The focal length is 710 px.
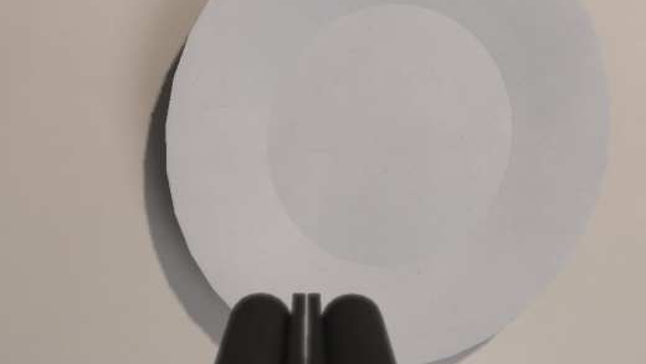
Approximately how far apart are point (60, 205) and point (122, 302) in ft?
0.206

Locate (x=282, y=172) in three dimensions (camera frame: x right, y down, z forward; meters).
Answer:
(-0.023, -0.006, 0.399)

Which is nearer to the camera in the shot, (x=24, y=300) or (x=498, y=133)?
(x=24, y=300)

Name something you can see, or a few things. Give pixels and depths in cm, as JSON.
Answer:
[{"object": "plate", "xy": [391, 137], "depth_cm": 41.5}]

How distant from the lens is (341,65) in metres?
0.398

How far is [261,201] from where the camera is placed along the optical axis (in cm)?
39.6

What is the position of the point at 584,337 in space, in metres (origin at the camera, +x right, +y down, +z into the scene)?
(0.177, 0.105, 0.486)

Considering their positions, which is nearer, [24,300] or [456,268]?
[24,300]

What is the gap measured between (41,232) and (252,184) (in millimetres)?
113

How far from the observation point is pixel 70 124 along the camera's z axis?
0.366 m

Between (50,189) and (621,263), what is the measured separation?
1.199 feet

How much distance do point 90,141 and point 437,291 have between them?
0.220 metres

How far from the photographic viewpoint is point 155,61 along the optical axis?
0.373 metres

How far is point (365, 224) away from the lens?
0.420 m

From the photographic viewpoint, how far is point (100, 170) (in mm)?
374

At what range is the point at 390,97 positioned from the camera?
41.0 cm

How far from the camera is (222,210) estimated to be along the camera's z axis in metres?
0.382
